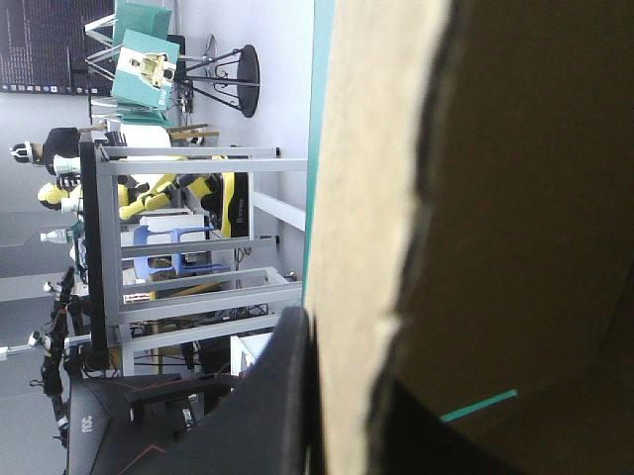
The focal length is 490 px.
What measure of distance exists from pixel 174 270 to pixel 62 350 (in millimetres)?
1785

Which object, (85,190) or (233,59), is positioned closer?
(85,190)

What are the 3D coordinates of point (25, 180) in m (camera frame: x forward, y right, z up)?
(4.701, -2.732, 0.308)

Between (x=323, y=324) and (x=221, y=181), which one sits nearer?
(x=323, y=324)

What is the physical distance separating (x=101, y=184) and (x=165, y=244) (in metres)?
1.13

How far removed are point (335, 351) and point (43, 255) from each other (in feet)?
18.25

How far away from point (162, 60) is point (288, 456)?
316.2 centimetres

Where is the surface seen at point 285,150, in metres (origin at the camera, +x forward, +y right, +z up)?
(2.647, -0.148, 0.337)

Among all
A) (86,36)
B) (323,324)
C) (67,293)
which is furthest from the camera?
(86,36)

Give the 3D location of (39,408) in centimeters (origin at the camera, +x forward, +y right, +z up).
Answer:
(343.4, -189.9, -135.8)

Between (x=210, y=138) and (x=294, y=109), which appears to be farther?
(x=210, y=138)

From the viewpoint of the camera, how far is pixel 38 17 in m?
4.41

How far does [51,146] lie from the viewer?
258.8 centimetres

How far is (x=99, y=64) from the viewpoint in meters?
3.04

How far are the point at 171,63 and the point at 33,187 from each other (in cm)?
263.3

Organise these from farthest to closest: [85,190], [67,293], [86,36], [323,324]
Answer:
[86,36] > [67,293] > [85,190] > [323,324]

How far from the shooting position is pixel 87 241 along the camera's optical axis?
1.66 meters

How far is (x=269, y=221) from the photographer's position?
117.00 inches

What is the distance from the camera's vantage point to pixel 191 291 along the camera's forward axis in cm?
278.5

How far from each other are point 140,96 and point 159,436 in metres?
2.10

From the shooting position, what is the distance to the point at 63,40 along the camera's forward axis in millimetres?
4519

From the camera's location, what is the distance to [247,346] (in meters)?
1.65

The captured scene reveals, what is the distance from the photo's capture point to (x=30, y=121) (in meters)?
4.59
